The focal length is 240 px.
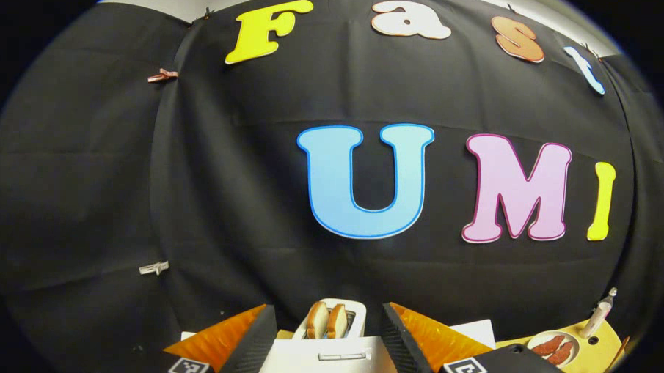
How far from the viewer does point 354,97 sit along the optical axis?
0.539 meters

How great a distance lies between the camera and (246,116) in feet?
1.945

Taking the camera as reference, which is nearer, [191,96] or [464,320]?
[464,320]

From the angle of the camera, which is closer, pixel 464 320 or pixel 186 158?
pixel 464 320

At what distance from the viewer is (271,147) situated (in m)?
0.582

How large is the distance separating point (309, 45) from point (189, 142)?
0.484 metres

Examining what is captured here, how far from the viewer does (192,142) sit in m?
0.618

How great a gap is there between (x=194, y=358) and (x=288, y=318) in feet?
2.029

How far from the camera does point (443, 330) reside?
0.098 metres

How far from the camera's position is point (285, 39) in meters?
0.569

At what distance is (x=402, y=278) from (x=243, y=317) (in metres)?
0.491

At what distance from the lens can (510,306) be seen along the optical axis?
1.455 feet

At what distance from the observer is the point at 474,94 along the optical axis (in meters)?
0.478

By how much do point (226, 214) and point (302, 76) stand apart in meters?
0.476

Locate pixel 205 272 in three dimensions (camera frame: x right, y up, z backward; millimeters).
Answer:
(-395, -296, -607)

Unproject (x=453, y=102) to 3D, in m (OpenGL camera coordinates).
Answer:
(0.297, 0.245, -0.491)

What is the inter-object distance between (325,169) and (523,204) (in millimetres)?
524

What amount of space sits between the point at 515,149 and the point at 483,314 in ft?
1.686

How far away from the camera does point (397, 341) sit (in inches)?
3.97

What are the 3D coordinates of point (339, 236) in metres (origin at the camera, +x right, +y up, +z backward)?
(0.018, -0.136, -0.552)

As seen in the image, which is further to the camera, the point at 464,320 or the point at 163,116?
the point at 163,116
